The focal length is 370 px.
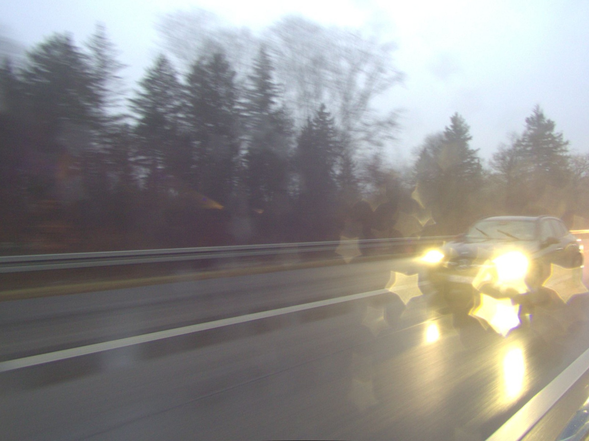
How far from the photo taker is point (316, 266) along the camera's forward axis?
460 inches

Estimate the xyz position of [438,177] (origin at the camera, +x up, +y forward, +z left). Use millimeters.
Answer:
(3389, 29433, -11821)

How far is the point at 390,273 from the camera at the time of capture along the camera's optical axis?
1005 centimetres

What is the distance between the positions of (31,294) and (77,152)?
32.4m

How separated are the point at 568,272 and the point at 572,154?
8492 cm

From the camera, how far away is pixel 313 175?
40.4 meters

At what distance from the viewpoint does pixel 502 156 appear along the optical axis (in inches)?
2270

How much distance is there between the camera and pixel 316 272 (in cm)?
1001

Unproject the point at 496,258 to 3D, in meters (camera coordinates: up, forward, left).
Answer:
(-0.65, 6.36, -3.58)

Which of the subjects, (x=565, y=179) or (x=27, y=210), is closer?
(x=27, y=210)

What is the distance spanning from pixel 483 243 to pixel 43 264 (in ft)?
28.2

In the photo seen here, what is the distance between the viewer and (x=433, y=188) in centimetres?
2858

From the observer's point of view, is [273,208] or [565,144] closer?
[273,208]

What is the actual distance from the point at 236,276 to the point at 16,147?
1617cm

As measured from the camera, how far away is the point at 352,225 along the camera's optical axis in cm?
2251

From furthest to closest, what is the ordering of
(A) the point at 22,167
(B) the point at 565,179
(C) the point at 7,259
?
(B) the point at 565,179 → (A) the point at 22,167 → (C) the point at 7,259

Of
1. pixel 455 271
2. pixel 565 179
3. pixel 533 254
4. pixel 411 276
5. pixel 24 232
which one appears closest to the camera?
pixel 533 254

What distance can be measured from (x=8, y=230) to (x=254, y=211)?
16942 mm

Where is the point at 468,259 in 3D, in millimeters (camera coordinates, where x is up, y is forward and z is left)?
(-701, 6777, -3290)

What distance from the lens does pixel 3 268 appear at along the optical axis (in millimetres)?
7186

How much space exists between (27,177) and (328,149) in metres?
30.3

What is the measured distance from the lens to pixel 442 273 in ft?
22.8

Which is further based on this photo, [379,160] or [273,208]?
[379,160]
